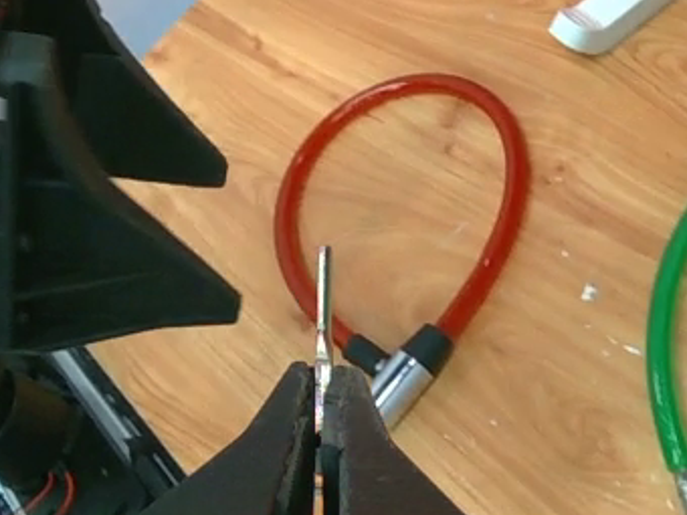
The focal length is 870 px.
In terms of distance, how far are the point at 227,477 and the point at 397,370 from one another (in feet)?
1.213

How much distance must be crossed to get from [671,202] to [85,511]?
15.12 inches

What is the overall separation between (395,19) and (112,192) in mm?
424

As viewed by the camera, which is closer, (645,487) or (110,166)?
(110,166)

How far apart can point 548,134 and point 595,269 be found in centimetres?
10.1

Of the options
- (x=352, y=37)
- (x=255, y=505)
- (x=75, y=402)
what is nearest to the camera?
(x=255, y=505)

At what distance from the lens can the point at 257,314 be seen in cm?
55.4

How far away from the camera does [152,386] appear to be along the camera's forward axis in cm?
56.5

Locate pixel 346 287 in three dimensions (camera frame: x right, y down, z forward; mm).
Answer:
(2, 19, 534)

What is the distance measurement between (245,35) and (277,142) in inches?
5.31

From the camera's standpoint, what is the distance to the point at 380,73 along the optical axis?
619 millimetres

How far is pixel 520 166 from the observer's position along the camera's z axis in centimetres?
51.3

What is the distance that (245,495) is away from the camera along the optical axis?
0.289 feet

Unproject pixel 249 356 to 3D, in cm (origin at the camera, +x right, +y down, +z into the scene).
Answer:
(-5.8, 6.1, 54.1)

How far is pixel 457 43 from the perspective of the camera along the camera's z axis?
59.7 cm

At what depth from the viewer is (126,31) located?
0.793 m

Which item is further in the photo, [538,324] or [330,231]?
[330,231]

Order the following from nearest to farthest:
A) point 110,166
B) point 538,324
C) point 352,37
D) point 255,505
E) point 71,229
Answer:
1. point 255,505
2. point 71,229
3. point 110,166
4. point 538,324
5. point 352,37

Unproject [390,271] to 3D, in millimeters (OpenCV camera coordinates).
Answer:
(29, 9, 524)

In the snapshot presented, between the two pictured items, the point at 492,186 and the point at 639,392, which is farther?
the point at 492,186

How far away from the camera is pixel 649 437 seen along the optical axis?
15.86 inches

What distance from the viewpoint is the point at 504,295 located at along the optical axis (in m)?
0.478

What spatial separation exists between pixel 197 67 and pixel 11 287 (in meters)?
0.500
